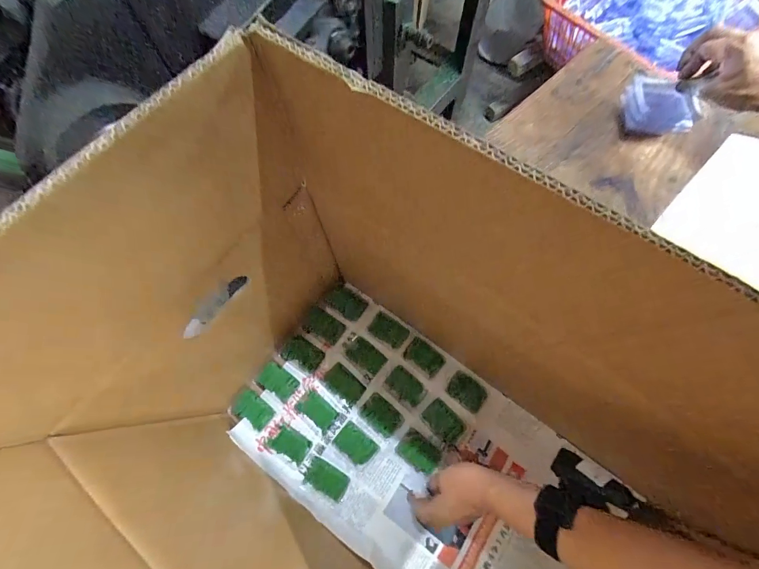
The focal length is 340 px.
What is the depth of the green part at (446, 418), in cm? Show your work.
Edge pixels: (427, 406), (459, 437)
Actual size ≈ 7.1 cm
Size in the image = √((459 − 427)² + (437 − 406)²) = 45 px
Depth = focal length × actual size ÷ size in the image = 340 × 7.1 ÷ 45 = 53.6 cm
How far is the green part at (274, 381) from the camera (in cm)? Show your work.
Edge pixels: (261, 369), (293, 393)
Actual size ≈ 6.5 cm
Size in the image = √((293 − 261)² + (393 − 369)²) = 40 px
Depth = focal length × actual size ÷ size in the image = 340 × 6.5 ÷ 40 = 55.2 cm
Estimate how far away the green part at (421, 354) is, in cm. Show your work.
Edge pixels: (408, 345), (441, 368)
Actual size ≈ 6.6 cm
Size in the image = √((441 − 408)² + (368 − 345)²) = 40 px
Depth = focal length × actual size ÷ size in the image = 340 × 6.6 ÷ 40 = 56.1 cm
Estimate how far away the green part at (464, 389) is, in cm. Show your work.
Edge pixels: (450, 378), (483, 404)
Actual size ≈ 6.8 cm
Size in the image = √((483 − 450)² + (404 − 378)²) = 42 px
Depth = focal length × actual size ÷ size in the image = 340 × 6.8 ÷ 42 = 55.0 cm
